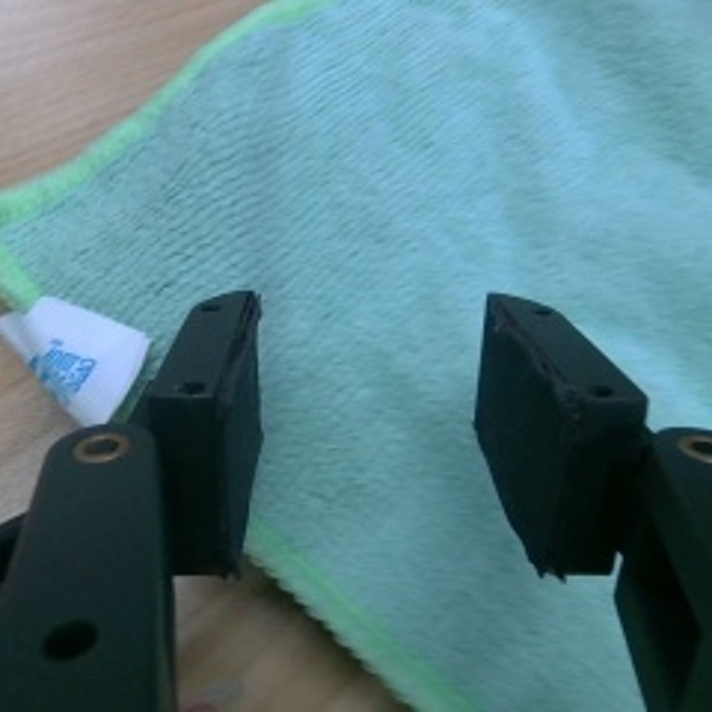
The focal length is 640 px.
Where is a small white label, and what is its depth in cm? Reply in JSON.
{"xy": [81, 351], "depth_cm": 10.0}
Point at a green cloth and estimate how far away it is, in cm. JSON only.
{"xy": [663, 164], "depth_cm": 16.0}
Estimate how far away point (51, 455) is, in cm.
7.0
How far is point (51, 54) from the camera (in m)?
0.15
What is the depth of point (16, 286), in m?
0.11
